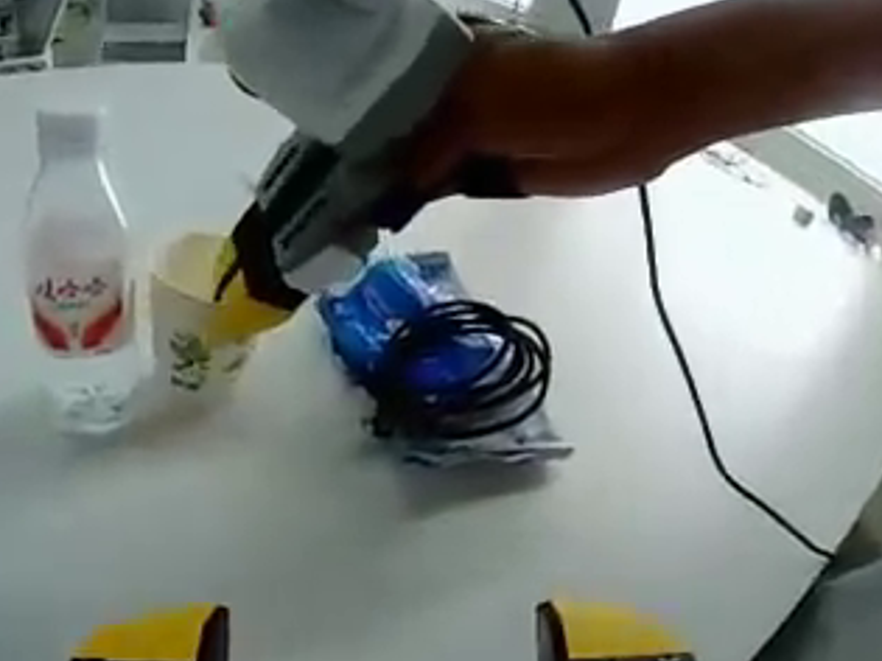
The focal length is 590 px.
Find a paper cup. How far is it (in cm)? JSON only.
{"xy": [194, 368], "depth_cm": 29.7}
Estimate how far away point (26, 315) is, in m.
0.360
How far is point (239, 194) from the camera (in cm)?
56.2
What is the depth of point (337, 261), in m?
0.232
